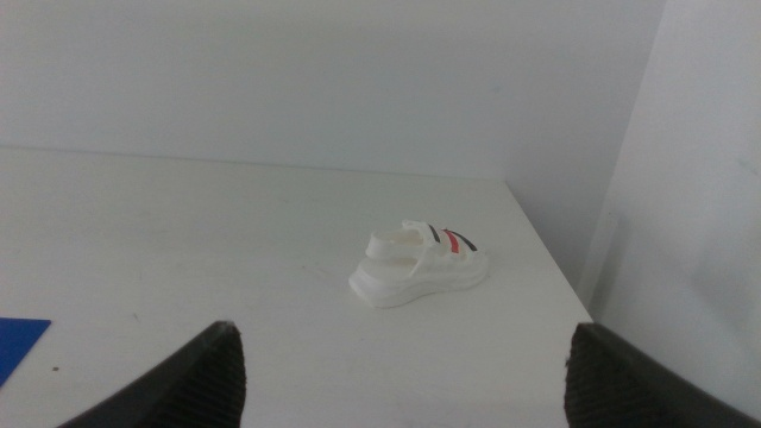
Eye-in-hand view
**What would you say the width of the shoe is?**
~2.4 inches.

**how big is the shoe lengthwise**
~4.4 inches.

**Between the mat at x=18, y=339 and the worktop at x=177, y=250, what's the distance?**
~5.4 inches.

